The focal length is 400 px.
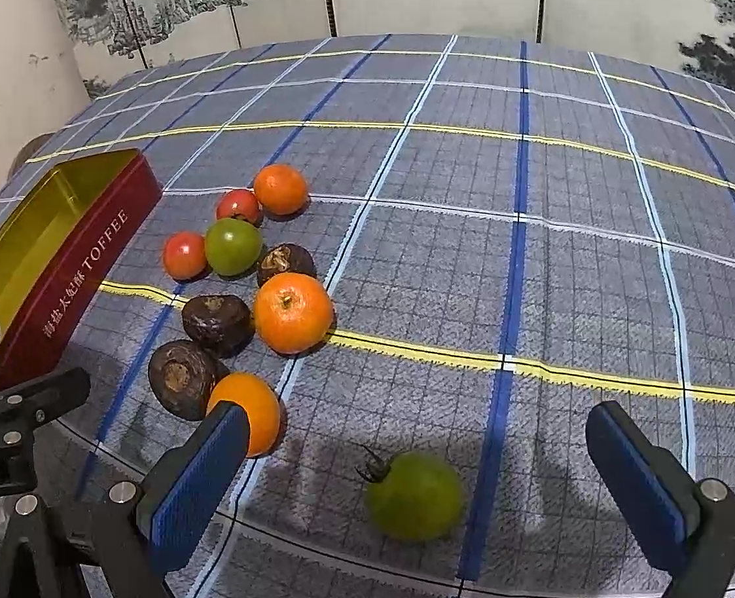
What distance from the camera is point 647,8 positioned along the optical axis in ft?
1.642

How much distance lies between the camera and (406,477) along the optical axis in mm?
134

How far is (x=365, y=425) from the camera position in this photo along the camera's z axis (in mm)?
181

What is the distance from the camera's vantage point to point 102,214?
265 millimetres

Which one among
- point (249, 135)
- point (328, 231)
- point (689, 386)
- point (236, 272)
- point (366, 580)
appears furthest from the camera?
point (249, 135)

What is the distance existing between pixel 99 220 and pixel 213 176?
11.2 cm

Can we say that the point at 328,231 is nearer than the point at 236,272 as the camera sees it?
No

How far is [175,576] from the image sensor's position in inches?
5.60

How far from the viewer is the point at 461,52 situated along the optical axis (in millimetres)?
457

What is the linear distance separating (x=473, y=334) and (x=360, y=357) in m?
0.059

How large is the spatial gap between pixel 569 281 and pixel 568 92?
28.6 centimetres

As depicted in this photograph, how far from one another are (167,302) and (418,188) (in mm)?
192

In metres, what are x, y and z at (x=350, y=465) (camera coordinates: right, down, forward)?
(-0.009, 0.075, 0.170)

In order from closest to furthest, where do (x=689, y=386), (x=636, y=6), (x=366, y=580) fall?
(x=366, y=580)
(x=689, y=386)
(x=636, y=6)

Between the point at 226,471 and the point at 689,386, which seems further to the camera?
the point at 689,386

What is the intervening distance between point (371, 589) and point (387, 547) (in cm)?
2.0

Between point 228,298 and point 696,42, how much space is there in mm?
936

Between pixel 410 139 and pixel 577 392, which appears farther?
pixel 410 139

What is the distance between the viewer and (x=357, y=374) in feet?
0.651

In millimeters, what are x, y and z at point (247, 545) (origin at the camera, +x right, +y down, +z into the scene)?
(-57, 110, 151)

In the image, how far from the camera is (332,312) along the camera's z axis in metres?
0.223

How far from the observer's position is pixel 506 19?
27.35 inches

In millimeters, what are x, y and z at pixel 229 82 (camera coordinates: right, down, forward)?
(-209, -308, 499)
